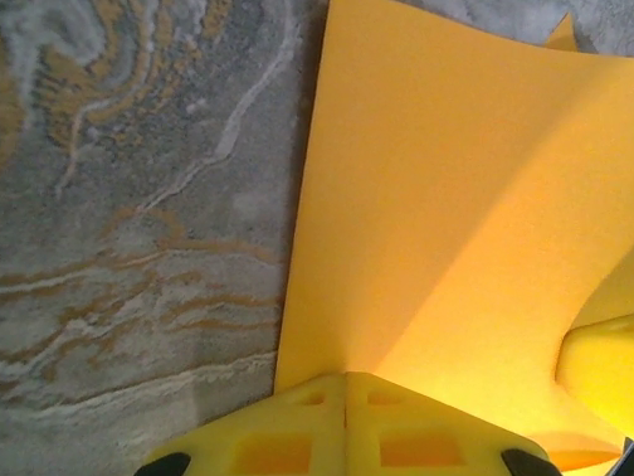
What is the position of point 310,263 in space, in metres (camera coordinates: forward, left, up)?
(0.078, 0.001, -0.004)

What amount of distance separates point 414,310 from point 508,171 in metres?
0.034

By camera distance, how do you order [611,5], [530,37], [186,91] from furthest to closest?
1. [611,5]
2. [530,37]
3. [186,91]

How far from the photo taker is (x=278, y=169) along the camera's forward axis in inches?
2.72

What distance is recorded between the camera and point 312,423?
0.073m

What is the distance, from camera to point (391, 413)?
74 mm

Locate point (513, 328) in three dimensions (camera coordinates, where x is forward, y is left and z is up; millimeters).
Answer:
(113, -45, -21)

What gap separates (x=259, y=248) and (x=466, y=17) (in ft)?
0.181

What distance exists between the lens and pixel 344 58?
6.9 centimetres

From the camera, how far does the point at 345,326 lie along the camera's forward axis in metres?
0.087

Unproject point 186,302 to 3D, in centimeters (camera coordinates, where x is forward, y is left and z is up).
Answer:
(6.6, 1.7, -0.8)

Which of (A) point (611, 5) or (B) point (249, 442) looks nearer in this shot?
(B) point (249, 442)

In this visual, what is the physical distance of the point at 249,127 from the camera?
6.4 centimetres

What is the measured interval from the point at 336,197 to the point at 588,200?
2.84 inches

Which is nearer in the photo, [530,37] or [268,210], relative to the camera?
[268,210]

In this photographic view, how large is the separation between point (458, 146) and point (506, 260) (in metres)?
0.031

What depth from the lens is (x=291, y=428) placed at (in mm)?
72

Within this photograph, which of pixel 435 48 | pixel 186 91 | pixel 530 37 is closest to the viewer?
pixel 186 91

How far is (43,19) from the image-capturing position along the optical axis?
0.149 ft

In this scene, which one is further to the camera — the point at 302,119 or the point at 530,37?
the point at 530,37

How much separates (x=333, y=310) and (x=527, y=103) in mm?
58

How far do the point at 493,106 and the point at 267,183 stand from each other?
5.0 cm

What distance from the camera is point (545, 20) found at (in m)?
0.103
